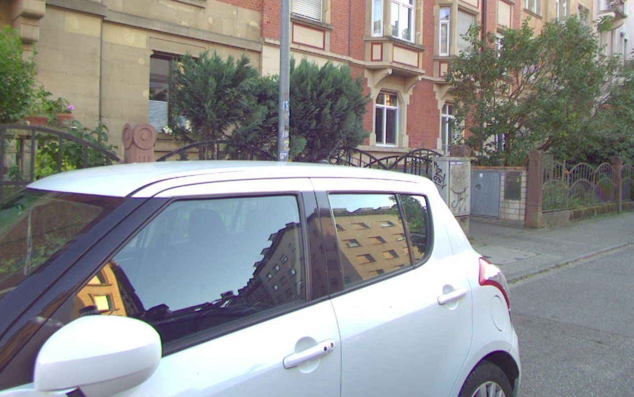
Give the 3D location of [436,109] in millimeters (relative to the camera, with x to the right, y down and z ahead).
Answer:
(4666, -3409, 19979)

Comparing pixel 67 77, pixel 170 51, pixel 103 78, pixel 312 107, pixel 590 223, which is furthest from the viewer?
pixel 590 223

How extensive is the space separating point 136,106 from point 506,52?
9.20 metres

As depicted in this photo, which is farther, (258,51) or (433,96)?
(433,96)

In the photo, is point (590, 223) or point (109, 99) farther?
point (590, 223)

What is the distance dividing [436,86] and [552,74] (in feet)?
22.8

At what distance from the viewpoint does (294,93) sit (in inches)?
260

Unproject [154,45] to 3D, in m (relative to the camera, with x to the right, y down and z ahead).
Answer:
(-3.82, -3.47, 11.26)

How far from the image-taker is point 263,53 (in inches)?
530

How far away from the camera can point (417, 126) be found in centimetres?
1911

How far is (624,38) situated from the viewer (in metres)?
36.1

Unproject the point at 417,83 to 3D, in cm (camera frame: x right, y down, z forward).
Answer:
(378, -418, 1897)

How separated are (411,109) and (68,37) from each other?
12.5 metres

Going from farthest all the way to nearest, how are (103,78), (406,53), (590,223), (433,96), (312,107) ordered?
(433,96)
(406,53)
(590,223)
(103,78)
(312,107)

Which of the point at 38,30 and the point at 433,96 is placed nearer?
the point at 38,30

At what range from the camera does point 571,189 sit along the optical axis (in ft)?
51.0

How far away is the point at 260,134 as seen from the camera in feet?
20.9

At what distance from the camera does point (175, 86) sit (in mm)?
5954

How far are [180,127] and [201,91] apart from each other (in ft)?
2.15

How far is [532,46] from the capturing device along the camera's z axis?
13279 millimetres

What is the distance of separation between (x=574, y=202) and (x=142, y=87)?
11.5m

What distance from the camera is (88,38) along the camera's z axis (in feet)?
32.2

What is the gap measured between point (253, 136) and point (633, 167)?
18766mm
